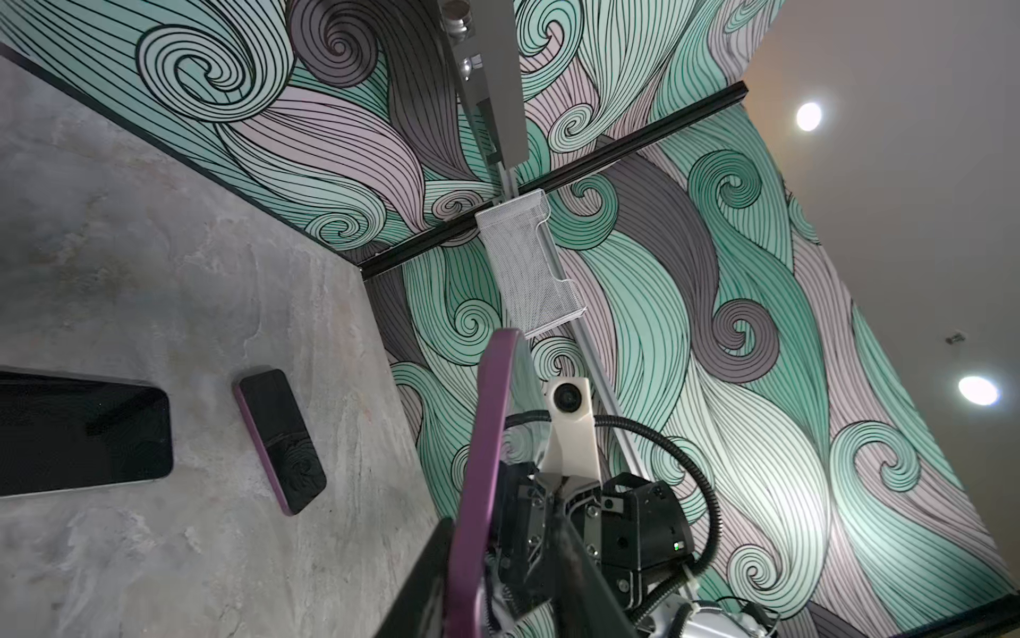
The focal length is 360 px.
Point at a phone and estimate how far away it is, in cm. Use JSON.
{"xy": [271, 413], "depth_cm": 39.5}
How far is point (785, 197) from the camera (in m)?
0.77
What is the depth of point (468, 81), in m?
0.34
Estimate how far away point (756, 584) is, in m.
0.68
